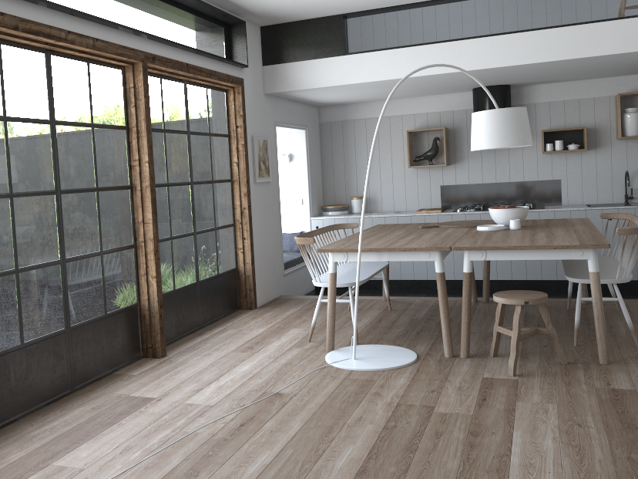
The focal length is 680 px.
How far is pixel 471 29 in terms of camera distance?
21.1ft

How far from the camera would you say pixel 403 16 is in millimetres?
6603

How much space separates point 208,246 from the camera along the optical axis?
6.06 m

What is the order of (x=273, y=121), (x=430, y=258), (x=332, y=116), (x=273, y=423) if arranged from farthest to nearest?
(x=332, y=116) → (x=273, y=121) → (x=430, y=258) → (x=273, y=423)

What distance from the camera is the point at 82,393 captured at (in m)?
4.20

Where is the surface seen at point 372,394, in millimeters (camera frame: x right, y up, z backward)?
(305, -889, -4004)

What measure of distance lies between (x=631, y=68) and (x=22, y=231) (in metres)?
6.13

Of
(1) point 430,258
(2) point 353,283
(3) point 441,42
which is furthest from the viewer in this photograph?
(3) point 441,42

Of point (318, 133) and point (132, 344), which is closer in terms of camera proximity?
point (132, 344)

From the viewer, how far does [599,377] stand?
13.7 feet

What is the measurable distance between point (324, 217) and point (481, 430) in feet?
16.9

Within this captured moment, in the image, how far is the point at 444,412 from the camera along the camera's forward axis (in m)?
3.69

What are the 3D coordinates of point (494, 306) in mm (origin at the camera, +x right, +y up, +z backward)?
(1561, -596, -6318)

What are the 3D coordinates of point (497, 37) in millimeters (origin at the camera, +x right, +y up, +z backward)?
(1609, 1840, -6309)

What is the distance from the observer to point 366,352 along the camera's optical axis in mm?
4879

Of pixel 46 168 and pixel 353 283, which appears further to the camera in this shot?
pixel 353 283

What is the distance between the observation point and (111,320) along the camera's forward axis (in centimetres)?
463

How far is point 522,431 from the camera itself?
3.40m

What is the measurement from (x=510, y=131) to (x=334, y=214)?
145 inches

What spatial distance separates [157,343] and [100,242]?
3.04 feet

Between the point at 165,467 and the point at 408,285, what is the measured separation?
5.40m

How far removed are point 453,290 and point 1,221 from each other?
18.1ft

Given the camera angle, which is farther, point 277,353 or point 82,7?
point 277,353
